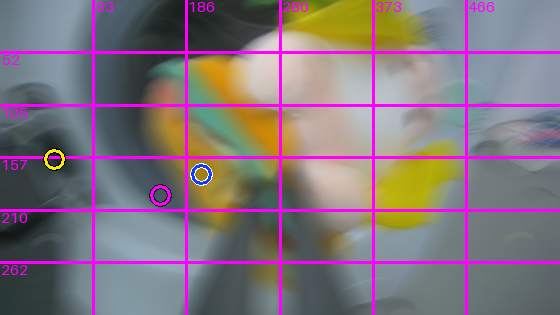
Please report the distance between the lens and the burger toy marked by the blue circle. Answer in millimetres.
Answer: Maybe 107 millimetres.
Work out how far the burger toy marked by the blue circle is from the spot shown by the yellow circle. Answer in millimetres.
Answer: 216 millimetres or so.
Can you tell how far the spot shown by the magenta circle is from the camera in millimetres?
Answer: Its depth is about 259 millimetres.
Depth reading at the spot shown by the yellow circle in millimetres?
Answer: 211 millimetres, roughly.
